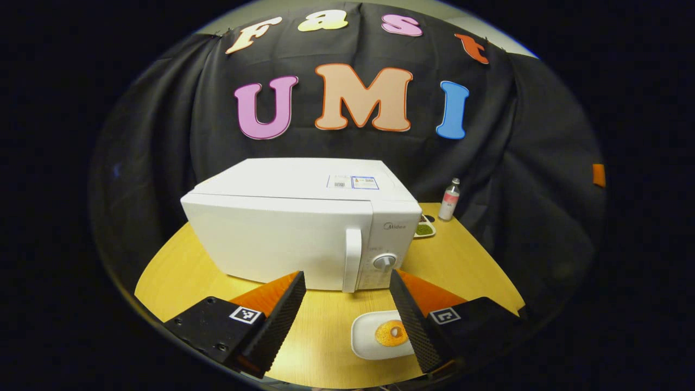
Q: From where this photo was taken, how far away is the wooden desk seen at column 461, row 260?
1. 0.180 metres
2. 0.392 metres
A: 2.
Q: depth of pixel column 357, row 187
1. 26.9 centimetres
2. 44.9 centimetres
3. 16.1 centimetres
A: 1.
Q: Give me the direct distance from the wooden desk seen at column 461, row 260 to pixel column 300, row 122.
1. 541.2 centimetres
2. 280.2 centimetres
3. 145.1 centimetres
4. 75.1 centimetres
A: 4.
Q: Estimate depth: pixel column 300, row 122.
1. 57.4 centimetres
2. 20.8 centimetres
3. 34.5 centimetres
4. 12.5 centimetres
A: 1.
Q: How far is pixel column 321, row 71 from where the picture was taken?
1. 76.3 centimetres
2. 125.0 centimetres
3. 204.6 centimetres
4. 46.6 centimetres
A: 4.
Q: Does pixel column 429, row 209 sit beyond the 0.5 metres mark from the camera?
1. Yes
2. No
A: 1.
